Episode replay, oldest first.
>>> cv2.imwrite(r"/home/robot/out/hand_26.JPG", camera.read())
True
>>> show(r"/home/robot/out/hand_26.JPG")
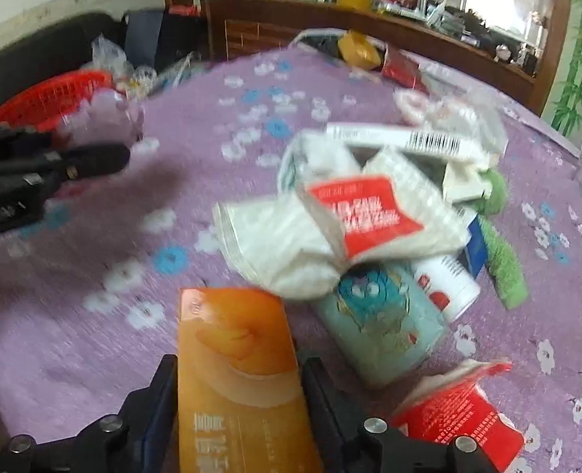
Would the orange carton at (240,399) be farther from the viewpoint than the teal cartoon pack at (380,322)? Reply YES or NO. NO
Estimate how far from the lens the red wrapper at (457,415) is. About 4.3 inches
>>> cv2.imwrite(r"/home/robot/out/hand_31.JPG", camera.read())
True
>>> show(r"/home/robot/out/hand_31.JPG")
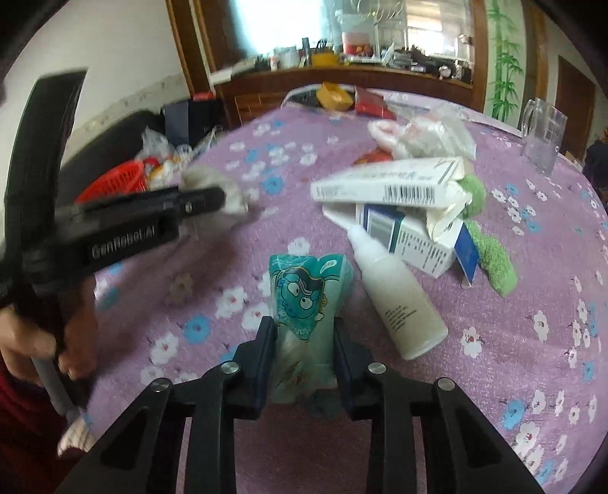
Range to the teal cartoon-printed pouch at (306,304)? About 4.5 inches
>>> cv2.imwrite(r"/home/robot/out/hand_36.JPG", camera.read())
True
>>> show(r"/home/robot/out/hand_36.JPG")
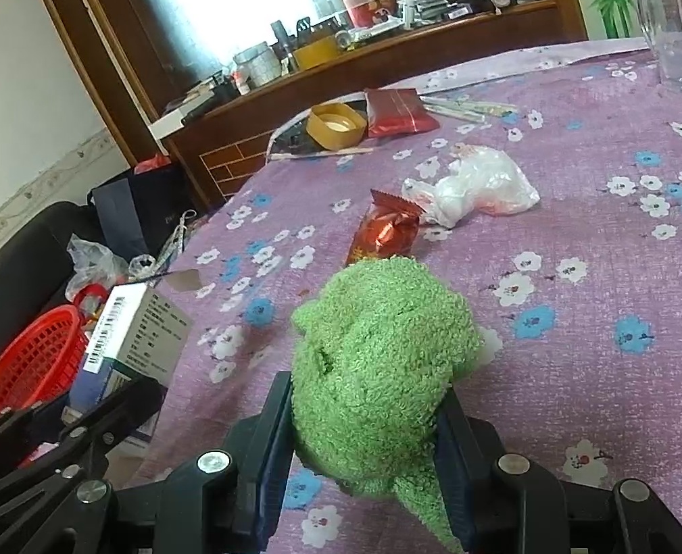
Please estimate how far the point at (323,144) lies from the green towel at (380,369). About 18.0 inches
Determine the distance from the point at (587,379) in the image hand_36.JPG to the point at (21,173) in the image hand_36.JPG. About 68.6 inches
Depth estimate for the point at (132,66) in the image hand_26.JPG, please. About 37.4 inches
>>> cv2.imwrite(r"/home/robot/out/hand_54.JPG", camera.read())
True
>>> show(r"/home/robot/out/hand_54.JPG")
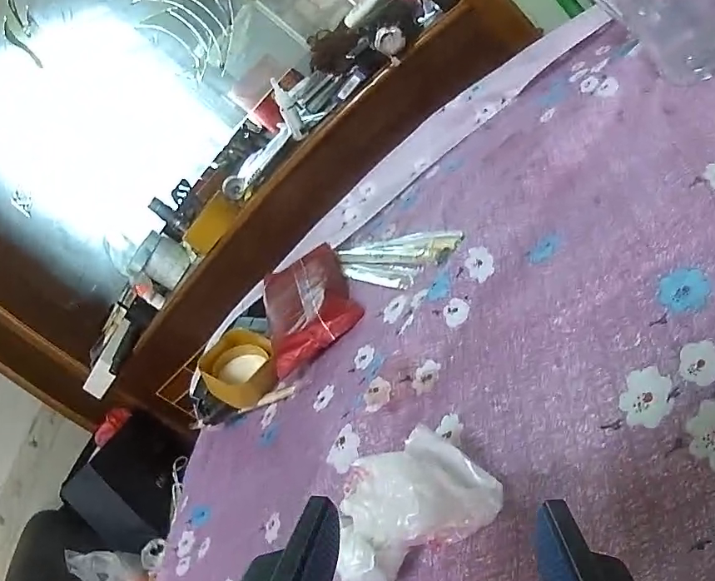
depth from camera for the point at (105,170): About 40.9 inches
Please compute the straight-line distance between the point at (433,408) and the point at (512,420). About 2.2 inches
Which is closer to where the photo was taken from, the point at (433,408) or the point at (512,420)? The point at (512,420)
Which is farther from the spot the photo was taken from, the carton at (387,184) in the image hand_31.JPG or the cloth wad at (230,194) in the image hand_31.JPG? The cloth wad
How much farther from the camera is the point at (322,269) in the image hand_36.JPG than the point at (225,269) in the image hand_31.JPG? 5.0 inches
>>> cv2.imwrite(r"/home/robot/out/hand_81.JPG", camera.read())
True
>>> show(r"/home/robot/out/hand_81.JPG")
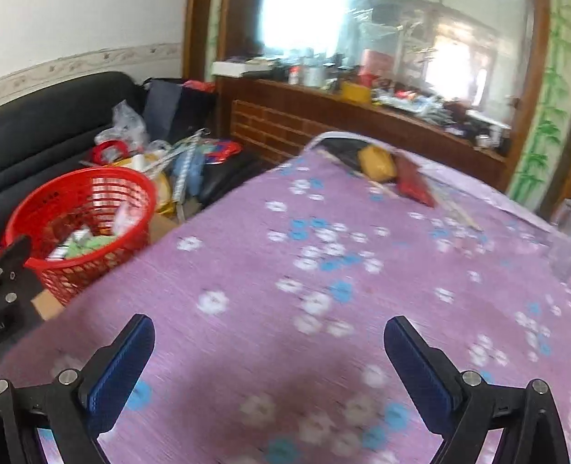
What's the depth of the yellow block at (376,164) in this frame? About 19.2 inches
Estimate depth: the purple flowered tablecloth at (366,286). About 11.2 inches
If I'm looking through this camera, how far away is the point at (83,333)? About 7.2 inches
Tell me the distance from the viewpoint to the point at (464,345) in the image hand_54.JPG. About 10.8 inches
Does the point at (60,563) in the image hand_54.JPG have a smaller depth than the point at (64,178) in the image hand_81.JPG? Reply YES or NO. NO
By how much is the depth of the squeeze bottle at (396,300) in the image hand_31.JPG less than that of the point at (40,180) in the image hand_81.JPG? 24.3 inches
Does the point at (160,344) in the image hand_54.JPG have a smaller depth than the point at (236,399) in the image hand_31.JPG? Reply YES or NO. NO
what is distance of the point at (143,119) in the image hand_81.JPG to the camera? About 40.3 inches
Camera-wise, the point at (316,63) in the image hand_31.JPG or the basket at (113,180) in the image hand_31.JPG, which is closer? The basket at (113,180) in the image hand_31.JPG
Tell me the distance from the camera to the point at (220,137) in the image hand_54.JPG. About 38.1 inches
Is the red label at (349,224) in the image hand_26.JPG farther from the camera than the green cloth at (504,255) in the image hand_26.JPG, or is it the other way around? The green cloth
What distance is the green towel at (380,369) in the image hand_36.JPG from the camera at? About 3.9 inches
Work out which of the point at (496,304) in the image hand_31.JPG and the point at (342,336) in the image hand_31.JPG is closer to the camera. The point at (342,336) in the image hand_31.JPG
